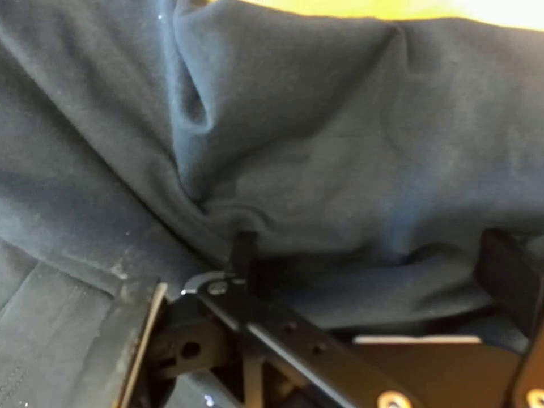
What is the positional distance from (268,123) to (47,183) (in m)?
0.083

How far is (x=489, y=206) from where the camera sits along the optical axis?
0.154 metres

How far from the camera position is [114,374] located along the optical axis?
8.5 cm

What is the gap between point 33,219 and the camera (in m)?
0.153

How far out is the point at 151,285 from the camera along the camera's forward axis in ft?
0.378

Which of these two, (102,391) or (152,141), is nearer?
(102,391)

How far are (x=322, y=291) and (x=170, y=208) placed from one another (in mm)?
66

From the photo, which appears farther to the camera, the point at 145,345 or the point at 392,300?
the point at 392,300

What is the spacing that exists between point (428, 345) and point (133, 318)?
0.230 feet

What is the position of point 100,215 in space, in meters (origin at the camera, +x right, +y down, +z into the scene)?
(-0.063, 0.004, 0.158)

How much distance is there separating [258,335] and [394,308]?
0.276 ft

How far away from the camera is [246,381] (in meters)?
0.098

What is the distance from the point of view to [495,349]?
92 millimetres

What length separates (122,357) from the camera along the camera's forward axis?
90 mm

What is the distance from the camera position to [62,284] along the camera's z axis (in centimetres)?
16.7

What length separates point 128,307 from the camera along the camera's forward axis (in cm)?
10.7

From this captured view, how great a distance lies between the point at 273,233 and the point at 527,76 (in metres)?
0.110

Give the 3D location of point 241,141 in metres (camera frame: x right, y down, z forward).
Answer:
(-0.011, -0.022, 0.149)

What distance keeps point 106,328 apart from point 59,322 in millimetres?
79

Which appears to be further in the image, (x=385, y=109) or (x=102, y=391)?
(x=385, y=109)

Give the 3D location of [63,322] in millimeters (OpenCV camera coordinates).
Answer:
(-80, 45, 164)
